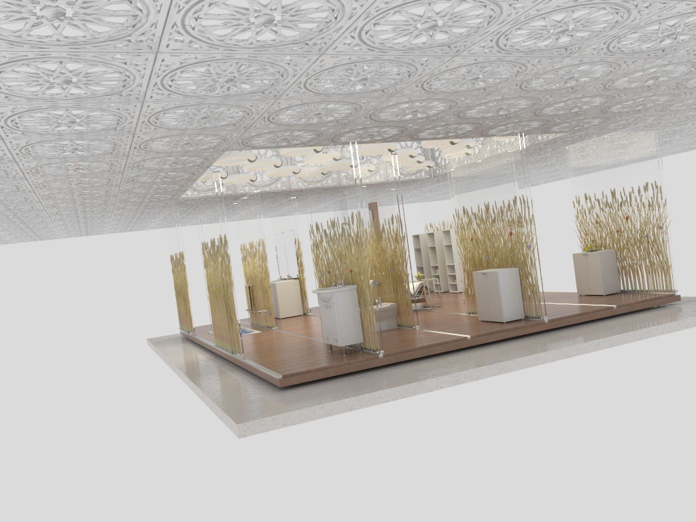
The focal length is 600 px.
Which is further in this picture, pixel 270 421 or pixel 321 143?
pixel 321 143

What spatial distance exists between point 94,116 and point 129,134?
0.86 m

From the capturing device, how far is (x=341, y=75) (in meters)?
5.28

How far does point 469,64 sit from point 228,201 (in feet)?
30.9

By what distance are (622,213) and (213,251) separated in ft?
21.4

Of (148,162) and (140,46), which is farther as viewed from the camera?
(148,162)

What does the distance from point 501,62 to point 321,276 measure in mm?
4021

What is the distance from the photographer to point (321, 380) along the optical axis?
686 cm

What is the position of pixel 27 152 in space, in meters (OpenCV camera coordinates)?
(-3.55, -1.20, 6.67)

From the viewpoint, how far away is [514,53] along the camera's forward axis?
5310mm

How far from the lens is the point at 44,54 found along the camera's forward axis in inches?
157

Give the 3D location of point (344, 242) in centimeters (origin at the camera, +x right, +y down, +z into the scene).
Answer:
(-5, -24, 759)

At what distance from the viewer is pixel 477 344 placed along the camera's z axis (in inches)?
309

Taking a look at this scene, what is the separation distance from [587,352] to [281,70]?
479 cm

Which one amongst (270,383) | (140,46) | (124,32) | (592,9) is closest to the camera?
(124,32)

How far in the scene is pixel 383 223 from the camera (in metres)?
9.27

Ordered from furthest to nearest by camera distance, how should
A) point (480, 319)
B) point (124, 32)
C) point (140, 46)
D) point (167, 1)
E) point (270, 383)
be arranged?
point (480, 319), point (270, 383), point (140, 46), point (124, 32), point (167, 1)

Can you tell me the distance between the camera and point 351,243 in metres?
7.39

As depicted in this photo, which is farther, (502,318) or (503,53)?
(502,318)

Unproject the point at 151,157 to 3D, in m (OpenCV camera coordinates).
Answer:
(-2.53, -1.34, 7.77)

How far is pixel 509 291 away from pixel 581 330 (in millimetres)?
1055

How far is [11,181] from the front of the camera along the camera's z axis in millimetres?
8189

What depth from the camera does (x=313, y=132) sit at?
7.57 meters
